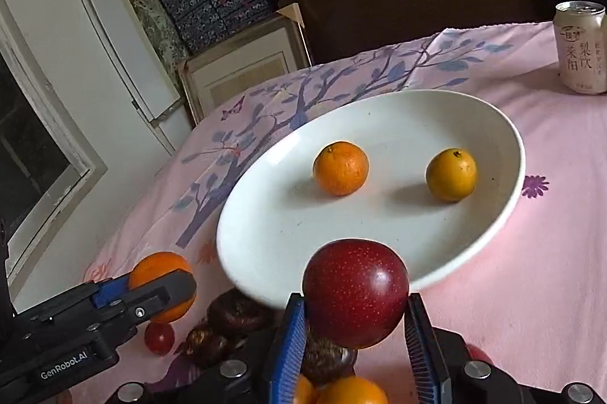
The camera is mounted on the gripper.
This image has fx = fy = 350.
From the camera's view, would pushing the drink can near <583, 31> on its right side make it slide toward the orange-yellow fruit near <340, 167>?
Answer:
yes
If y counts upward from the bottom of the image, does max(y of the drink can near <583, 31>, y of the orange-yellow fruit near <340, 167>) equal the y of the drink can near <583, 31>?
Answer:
yes
